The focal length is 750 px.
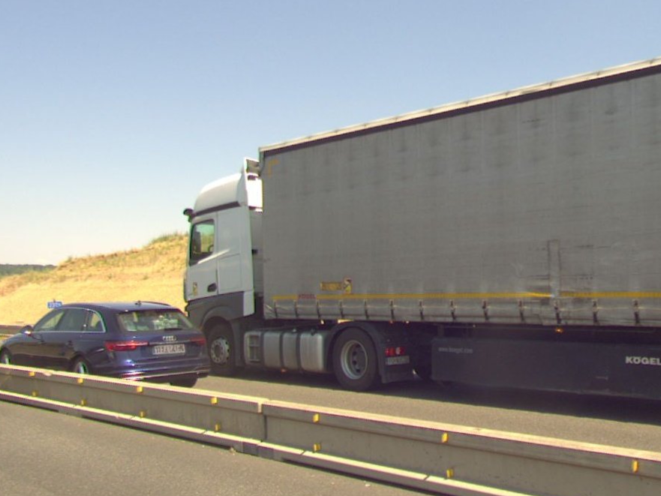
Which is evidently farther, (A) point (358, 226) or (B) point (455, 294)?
(A) point (358, 226)

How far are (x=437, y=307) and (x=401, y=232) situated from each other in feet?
3.97

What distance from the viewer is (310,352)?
39.9ft

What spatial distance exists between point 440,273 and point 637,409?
3.14 metres

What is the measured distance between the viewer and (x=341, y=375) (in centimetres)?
1173

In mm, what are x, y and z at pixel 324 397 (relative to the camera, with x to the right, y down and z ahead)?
(-82, 2176, 11255)

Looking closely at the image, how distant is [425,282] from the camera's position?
10.4 m

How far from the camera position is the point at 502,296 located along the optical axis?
940 cm

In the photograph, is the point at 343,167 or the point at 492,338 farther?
the point at 343,167

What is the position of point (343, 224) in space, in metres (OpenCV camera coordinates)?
(0.21, -0.34, 11.66)

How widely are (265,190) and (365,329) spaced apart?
3.00 metres

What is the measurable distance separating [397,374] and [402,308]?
1.15m

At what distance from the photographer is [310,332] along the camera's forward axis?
12749 mm

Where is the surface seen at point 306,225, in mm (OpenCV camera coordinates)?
(-373, -350, 12356)

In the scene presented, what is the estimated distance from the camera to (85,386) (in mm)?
9607

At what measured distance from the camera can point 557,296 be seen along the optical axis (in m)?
8.77

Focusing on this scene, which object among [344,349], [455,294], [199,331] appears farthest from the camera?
[344,349]

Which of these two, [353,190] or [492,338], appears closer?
[492,338]

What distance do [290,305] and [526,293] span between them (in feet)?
17.7

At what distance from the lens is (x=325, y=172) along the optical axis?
12.0 meters

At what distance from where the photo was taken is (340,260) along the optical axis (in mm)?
11699

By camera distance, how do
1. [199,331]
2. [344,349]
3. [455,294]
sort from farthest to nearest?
[344,349], [199,331], [455,294]

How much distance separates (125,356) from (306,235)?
341 centimetres
